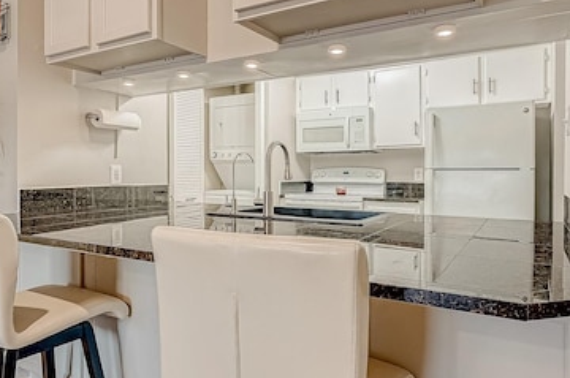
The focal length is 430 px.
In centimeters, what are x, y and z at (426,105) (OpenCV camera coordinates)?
(117, -70, 359)

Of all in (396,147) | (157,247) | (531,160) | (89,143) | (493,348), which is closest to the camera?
(157,247)

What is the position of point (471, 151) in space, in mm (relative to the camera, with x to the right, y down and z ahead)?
(1383, -290, 3242)

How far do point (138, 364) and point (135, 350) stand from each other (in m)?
0.06

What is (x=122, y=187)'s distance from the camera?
109 inches

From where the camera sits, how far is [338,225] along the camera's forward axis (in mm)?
1892

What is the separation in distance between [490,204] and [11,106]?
311cm

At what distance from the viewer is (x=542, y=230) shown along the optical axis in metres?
1.70

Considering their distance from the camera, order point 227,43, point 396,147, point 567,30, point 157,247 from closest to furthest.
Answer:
point 157,247 → point 567,30 → point 227,43 → point 396,147

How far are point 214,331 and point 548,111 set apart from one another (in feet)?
10.9

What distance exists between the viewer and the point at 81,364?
2112mm

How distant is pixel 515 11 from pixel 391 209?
2656 mm

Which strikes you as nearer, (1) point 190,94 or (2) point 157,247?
(2) point 157,247

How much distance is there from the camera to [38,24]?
233 centimetres

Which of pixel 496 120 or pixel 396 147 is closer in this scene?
pixel 496 120

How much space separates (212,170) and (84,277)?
1.50m

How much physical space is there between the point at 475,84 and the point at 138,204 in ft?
8.76

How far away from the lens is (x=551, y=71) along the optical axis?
3.08m

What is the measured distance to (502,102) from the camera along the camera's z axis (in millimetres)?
3245

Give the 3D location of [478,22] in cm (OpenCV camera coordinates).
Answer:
(67, -58, 149)

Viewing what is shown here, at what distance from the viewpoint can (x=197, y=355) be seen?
916 millimetres

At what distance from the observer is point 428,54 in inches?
72.0

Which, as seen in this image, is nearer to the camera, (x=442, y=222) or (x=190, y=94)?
(x=442, y=222)
